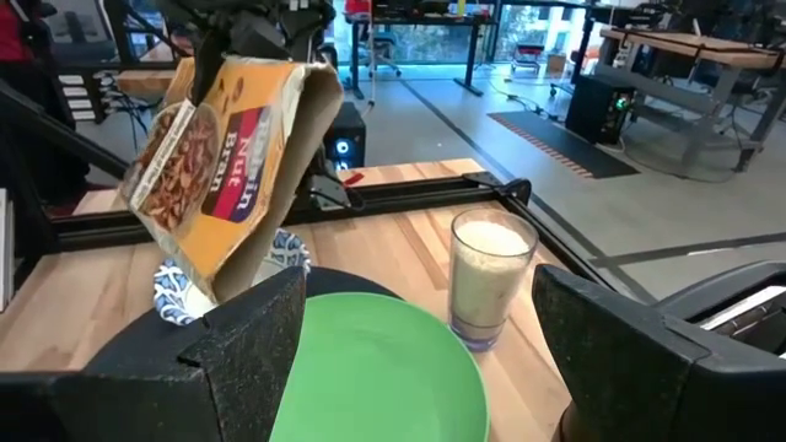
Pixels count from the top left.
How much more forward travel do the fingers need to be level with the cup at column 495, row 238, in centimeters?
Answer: 27.9 cm
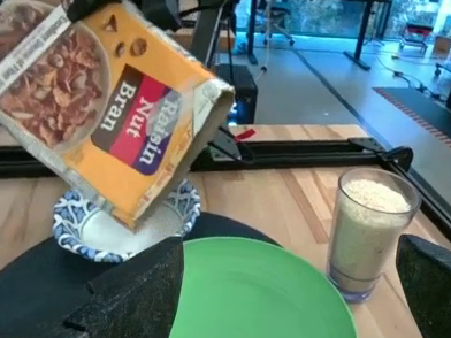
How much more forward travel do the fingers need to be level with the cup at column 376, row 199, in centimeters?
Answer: 26.3 cm
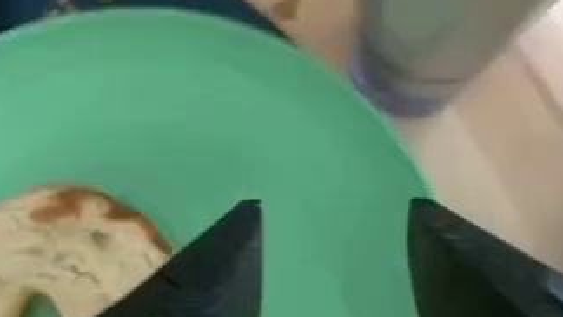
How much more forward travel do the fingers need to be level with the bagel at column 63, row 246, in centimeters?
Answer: 8.5 cm
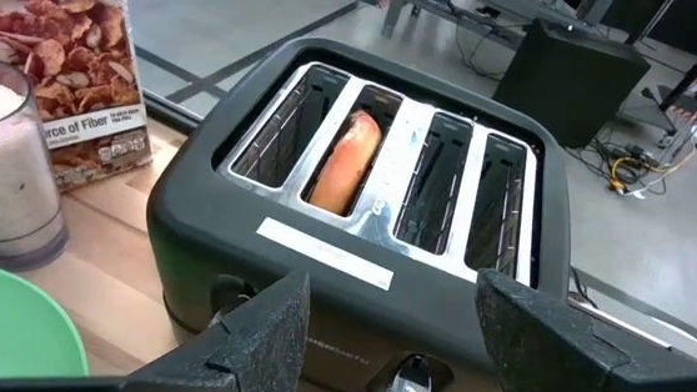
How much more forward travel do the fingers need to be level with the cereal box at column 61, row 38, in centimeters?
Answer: 25.4 cm
